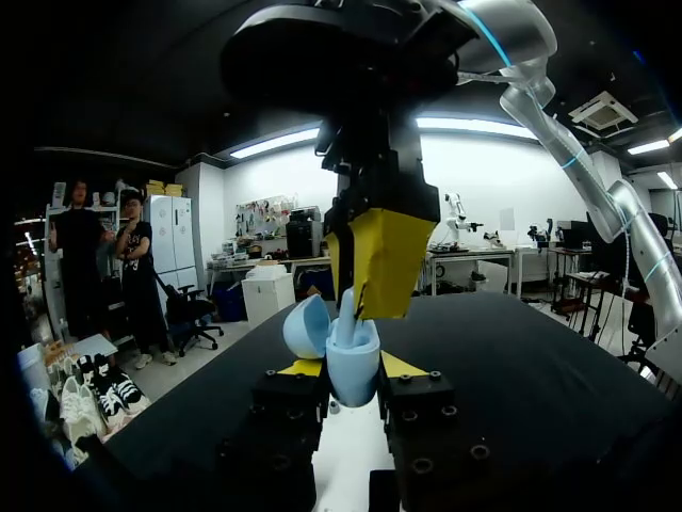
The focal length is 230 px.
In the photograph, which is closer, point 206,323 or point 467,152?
point 206,323

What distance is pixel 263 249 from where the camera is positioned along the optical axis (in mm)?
3299

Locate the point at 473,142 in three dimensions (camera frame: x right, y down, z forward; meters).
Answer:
(1.781, -1.922, 2.696)

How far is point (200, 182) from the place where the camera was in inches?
109.95

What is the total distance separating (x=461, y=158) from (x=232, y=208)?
148.35 inches

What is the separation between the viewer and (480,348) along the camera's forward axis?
1.051 feet

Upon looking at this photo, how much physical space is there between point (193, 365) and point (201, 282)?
1799 mm

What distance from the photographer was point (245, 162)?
10.703 feet

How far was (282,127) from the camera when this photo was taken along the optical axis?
8.810ft

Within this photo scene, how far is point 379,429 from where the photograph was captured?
180 millimetres

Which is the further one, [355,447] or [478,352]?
[478,352]

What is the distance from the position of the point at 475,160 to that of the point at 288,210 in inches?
114.82

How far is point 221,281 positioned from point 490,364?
148.71 inches

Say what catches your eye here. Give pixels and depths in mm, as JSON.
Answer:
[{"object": "white earbud", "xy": [345, 310], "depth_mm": 101}, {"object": "case", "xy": [352, 363], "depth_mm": 85}]

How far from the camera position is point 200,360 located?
5.332 ft

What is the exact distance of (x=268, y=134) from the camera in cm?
270.7

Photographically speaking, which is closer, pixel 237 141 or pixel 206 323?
pixel 206 323

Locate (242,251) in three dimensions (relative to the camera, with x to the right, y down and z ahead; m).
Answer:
(-1.797, -0.275, 3.221)
